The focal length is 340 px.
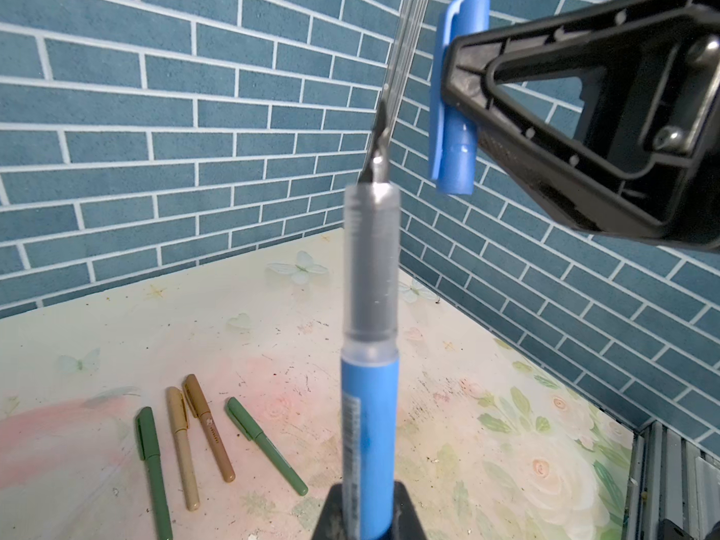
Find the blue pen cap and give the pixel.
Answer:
[458, 158]

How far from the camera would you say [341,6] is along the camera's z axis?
23.56 inches

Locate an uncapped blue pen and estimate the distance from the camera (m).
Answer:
[369,430], 0.066 m

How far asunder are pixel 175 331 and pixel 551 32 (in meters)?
0.518

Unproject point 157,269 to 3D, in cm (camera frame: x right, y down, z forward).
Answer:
(-33.0, 0.2, 56.9)

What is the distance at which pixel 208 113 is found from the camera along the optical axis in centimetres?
51.5

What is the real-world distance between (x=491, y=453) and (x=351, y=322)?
0.488 meters

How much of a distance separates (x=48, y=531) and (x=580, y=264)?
78.0 cm

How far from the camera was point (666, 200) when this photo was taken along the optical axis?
98 mm

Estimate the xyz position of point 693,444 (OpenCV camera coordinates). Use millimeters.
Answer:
(585, 285, 569)

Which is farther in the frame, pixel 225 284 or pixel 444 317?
pixel 444 317

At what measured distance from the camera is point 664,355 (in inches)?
22.38

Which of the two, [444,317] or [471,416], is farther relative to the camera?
[444,317]

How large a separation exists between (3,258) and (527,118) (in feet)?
1.842

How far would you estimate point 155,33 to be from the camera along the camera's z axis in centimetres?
42.7

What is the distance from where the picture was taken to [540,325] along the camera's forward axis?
27.35 inches

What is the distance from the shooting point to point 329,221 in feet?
2.806

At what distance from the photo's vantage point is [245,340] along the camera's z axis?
50.6 cm

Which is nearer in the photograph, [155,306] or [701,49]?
[701,49]
